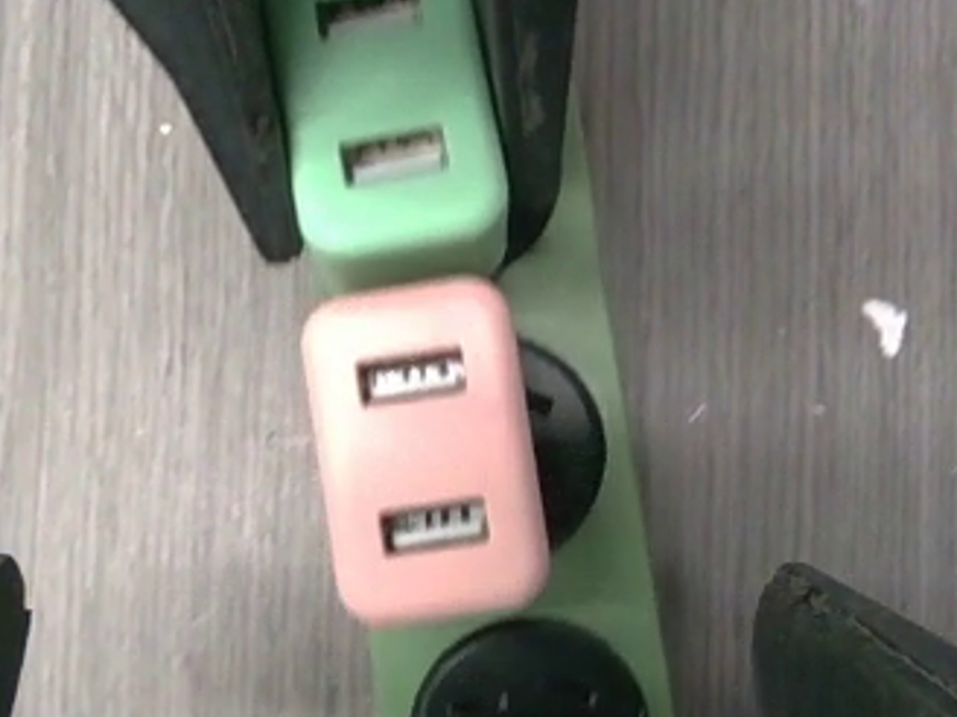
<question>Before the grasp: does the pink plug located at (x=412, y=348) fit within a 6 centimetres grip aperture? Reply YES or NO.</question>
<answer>YES</answer>
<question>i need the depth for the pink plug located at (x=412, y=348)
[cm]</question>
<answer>14.9 centimetres or so.</answer>
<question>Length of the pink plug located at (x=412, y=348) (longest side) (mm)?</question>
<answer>I'd say 40 millimetres.</answer>
